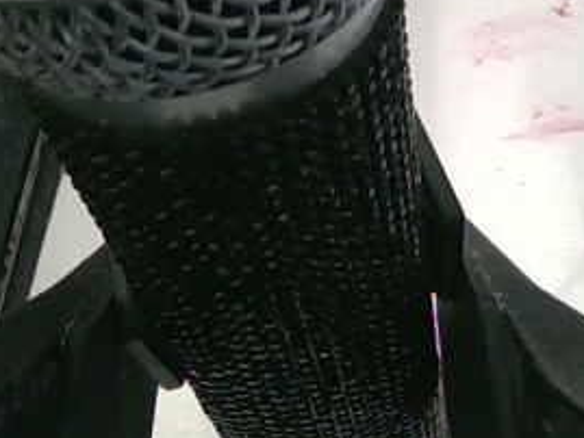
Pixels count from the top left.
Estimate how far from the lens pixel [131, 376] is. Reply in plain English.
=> It's roughly 11.3 cm from the lens.
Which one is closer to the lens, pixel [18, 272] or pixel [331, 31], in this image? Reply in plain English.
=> pixel [331, 31]
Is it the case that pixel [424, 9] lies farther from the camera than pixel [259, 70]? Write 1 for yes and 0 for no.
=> 1
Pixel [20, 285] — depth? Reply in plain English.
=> Around 47.6 cm.
